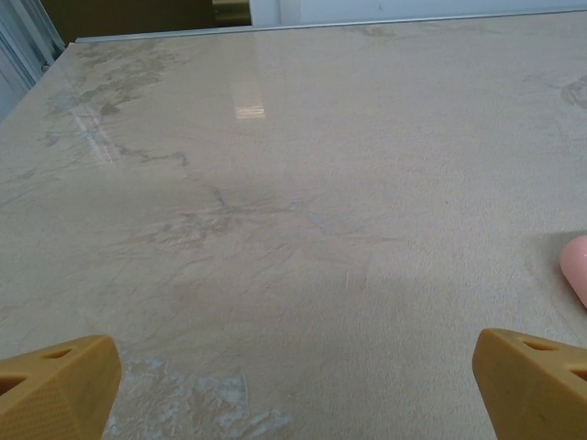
measured depth of the spot at (253, 416): 146 millimetres
the spot at (45, 240) z distance from camera: 213 millimetres
depth to the spot at (38, 32): 396 millimetres
larger camera distance the spot at (286, 93) or the spot at (370, 214): the spot at (286, 93)
the spot at (416, 357) ↔ the spot at (370, 214) distance: 83 millimetres
